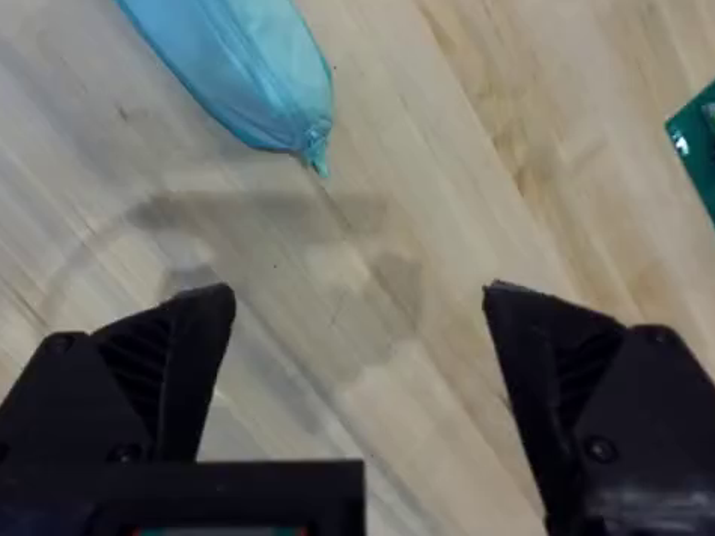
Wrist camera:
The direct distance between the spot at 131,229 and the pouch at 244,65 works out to 147 millimeters.
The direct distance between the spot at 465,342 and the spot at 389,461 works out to 117 millimeters.
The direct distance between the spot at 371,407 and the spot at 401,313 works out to 79 millimeters.
